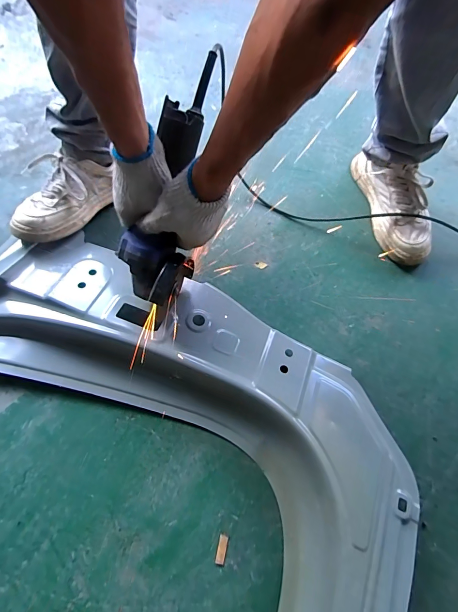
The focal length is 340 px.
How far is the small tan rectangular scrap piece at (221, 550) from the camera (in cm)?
48.0
